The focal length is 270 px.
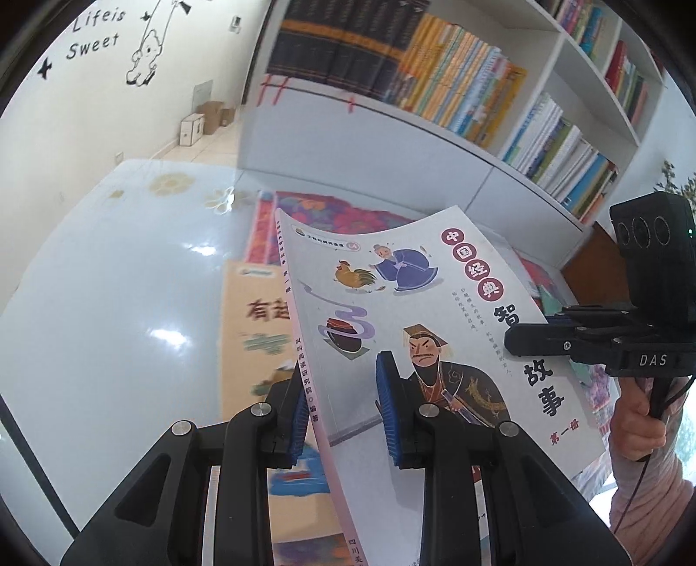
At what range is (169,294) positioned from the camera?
236mm

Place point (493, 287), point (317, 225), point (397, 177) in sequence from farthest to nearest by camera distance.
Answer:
1. point (397, 177)
2. point (317, 225)
3. point (493, 287)

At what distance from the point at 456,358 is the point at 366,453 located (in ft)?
0.256

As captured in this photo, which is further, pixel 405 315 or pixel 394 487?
pixel 405 315

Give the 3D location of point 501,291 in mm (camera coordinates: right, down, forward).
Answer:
(108, 1, 162)

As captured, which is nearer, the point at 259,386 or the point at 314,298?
the point at 314,298

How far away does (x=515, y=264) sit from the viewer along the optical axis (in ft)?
1.695

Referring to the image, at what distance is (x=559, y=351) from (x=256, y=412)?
0.155 m

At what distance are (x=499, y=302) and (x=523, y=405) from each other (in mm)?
70

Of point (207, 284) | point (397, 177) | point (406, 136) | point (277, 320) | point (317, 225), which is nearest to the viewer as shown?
point (277, 320)

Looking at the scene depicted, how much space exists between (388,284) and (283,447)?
12.6cm

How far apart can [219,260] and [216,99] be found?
10.864 feet

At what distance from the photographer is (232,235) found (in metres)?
0.321

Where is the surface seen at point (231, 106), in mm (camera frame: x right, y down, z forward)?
(-1514, -2444, 2700)

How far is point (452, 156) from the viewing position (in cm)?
45.7

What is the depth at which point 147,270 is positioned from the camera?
9.54 inches

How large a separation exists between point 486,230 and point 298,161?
45.7cm

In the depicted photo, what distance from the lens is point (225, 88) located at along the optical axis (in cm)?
238.6

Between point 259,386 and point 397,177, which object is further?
point 397,177

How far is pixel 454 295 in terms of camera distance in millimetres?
167

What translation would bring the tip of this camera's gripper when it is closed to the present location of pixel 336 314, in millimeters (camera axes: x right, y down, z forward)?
(-4, -22, 12)

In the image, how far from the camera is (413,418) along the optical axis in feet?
0.253

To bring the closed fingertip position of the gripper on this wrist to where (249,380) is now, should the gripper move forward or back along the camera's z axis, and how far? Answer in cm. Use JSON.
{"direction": "forward", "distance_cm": 3.7}

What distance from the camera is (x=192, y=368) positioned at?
0.647 feet

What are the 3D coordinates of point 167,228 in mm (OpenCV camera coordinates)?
(-237, -83, 294)

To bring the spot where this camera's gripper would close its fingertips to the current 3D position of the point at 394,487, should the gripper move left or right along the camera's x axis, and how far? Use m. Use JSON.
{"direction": "right", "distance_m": 0.022}

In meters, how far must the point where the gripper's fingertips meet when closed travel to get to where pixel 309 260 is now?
0.068
